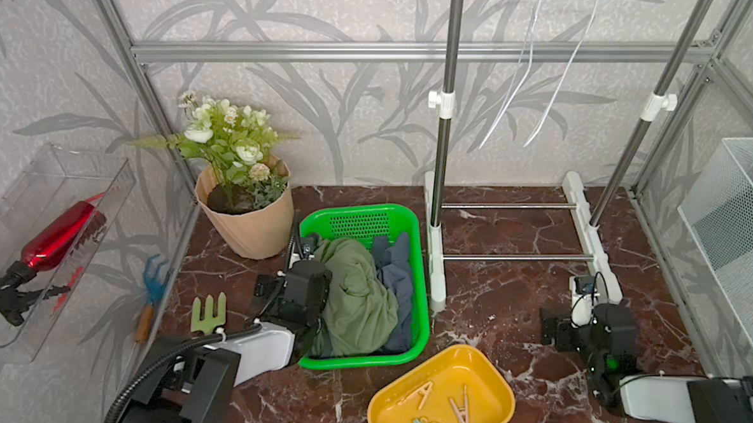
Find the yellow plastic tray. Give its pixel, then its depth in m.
(442, 404), 0.864 m
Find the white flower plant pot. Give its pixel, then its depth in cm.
(242, 173), 96.8 cm
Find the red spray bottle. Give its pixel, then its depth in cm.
(67, 232), 68.6 cm
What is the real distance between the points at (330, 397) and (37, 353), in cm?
46.8
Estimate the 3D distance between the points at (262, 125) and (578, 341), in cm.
74.0
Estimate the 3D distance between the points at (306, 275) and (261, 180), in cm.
36.1
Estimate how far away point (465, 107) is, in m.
1.095
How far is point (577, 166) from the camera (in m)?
1.236
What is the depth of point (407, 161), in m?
1.215
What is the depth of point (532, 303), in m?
1.017
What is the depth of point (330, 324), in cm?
87.6
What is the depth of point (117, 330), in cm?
95.0
